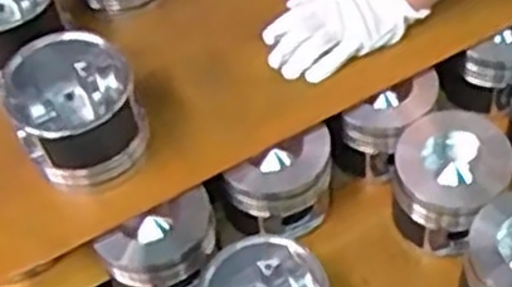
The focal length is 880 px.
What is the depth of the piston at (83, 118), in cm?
81.5
